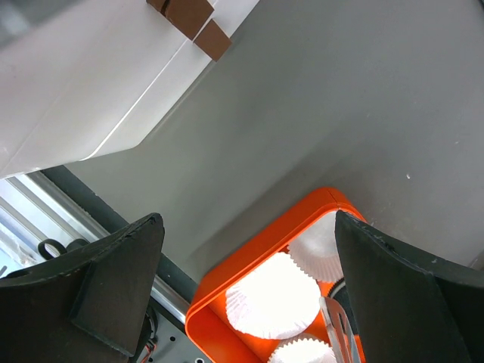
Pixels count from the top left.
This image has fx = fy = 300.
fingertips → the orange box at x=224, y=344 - 8 inches
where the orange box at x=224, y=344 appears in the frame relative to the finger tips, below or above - below
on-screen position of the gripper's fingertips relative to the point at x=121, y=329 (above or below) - above
